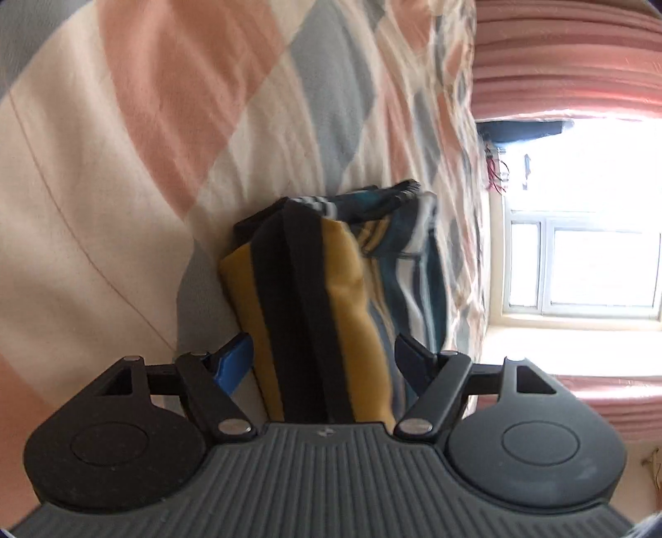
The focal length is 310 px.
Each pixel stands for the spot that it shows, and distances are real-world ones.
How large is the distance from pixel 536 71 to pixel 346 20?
1415 mm

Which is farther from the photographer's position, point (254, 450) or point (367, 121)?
point (367, 121)

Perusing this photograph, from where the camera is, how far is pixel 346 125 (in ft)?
0.796

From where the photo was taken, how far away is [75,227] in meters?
0.084

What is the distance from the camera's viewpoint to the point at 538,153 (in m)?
1.713

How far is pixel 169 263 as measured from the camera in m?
0.121

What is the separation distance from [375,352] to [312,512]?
0.124 metres

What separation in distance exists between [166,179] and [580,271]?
103.51 inches

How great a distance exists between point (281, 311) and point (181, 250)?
0.060 metres

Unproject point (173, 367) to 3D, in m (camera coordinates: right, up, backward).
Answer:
(-0.050, -0.033, -0.086)

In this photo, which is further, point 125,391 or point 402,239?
point 402,239

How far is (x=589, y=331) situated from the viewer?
5.677 feet

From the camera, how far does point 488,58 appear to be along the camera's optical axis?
3.693 ft

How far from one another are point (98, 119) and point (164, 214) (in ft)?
0.171

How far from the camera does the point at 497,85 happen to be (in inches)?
44.85

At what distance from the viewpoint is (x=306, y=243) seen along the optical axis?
15.3 cm

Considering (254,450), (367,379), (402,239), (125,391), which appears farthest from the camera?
(402,239)

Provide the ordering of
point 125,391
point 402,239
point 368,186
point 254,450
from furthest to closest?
point 368,186 > point 402,239 > point 125,391 > point 254,450

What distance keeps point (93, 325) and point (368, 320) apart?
5.20 inches

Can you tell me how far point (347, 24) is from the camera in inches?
9.11

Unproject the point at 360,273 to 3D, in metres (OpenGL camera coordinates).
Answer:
(0.016, -0.004, -0.164)

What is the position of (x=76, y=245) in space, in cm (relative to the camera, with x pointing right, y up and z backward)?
(-9.2, 0.7, -8.4)

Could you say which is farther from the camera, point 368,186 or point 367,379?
point 368,186
